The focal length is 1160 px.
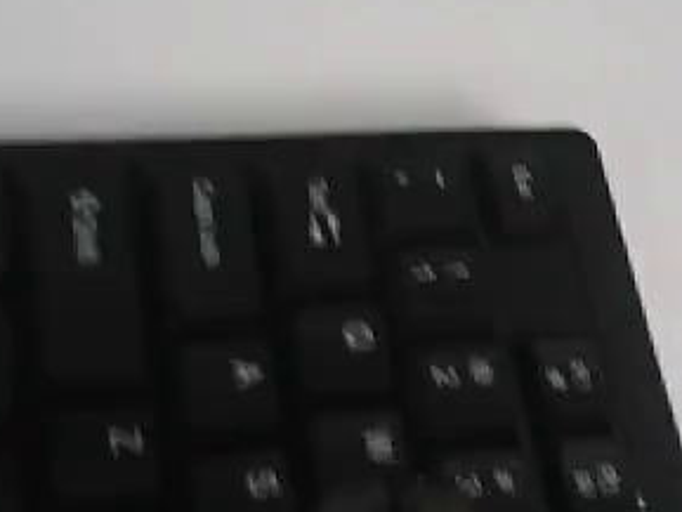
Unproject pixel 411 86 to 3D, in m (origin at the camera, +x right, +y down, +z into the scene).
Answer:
(0.014, -0.034, 0.234)

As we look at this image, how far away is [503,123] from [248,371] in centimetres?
8.6

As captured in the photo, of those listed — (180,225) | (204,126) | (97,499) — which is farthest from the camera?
(204,126)

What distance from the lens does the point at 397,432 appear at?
180 millimetres

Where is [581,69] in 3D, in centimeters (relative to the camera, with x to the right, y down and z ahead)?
(5.1, -4.0, 24.7)

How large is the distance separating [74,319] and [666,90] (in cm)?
14.1

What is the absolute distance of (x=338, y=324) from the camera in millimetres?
186

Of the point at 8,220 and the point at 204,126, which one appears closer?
the point at 8,220

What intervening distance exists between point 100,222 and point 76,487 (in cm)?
4.3

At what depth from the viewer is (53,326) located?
6.88 inches

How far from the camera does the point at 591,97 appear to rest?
245 millimetres

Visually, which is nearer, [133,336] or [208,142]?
[133,336]

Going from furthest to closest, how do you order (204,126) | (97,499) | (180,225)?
1. (204,126)
2. (180,225)
3. (97,499)

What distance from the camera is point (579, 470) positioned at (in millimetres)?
184

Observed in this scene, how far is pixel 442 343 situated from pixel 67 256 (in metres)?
0.061

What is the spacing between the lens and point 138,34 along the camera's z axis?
22.2cm

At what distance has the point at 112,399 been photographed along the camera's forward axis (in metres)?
0.174

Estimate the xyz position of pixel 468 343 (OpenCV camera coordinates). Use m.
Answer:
(0.021, 0.014, 0.191)

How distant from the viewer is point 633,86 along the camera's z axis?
249 millimetres

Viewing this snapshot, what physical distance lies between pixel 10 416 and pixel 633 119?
14.3cm

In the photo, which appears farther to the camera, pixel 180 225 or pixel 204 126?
pixel 204 126

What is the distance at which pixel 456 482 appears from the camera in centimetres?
17.8

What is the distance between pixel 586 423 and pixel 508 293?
2.6 centimetres
